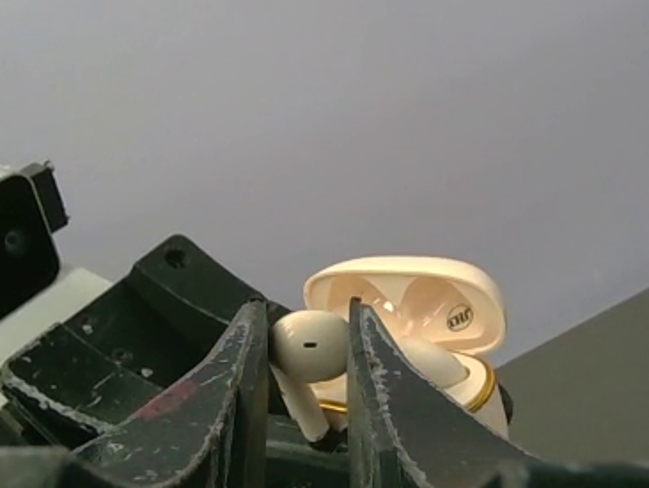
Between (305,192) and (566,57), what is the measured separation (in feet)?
0.979

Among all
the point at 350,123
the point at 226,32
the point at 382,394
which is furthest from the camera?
the point at 350,123

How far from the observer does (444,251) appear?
0.694 metres

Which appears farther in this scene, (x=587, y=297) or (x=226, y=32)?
(x=587, y=297)

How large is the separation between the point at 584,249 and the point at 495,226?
0.115 metres

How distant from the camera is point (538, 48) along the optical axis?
67.5 cm

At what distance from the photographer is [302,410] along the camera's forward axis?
15.7 cm

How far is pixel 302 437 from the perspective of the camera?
165 millimetres

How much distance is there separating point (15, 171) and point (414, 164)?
489 millimetres

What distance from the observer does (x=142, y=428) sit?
0.084m

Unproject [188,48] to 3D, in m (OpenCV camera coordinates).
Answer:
(-0.113, -0.163, 0.578)

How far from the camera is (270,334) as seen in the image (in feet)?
0.405

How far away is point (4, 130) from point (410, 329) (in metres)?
0.483

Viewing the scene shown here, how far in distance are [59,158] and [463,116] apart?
1.212ft

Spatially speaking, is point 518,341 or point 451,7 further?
point 518,341

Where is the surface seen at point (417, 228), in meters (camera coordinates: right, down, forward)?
(0.091, -0.016, 0.681)

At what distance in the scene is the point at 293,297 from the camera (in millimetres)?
658

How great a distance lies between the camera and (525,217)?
714 mm

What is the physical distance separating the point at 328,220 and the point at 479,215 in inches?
6.25

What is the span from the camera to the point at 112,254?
1.974 ft

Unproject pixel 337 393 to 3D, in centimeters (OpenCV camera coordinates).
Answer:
(0.3, 3.5, 16.5)

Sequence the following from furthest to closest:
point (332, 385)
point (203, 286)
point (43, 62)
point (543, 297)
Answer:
point (543, 297), point (43, 62), point (203, 286), point (332, 385)

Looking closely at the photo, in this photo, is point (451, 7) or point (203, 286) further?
point (451, 7)
